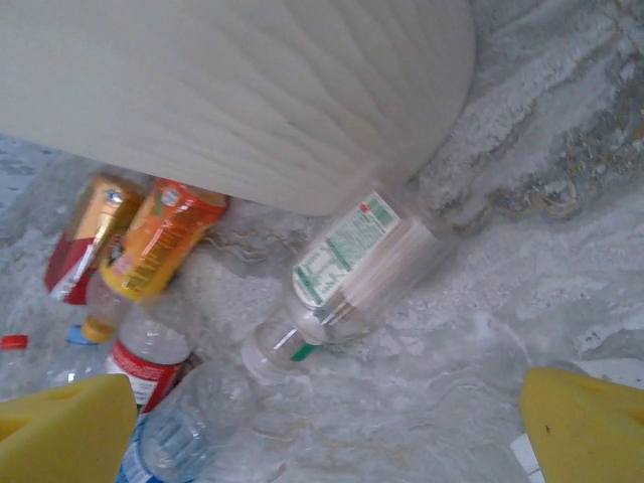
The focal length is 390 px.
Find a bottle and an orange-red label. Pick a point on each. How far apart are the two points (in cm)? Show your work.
Bottle: pixel (177, 440), depth ≈ 30.3 cm
Orange-red label: pixel (175, 215), depth ≈ 33.6 cm
Offset in the image plane ≈ 17.7 cm
Depth offset = 33.6 - 30.3 = 3.3 cm
Total distance = sqrt(offset in the image plane^2 + depth offset^2) = sqrt(17.7^2 + 3.3^2) = 18.0 cm
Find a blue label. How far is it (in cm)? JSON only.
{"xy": [133, 465], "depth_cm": 29.3}
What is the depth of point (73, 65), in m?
0.115
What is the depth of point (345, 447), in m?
0.270
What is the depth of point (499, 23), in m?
0.261
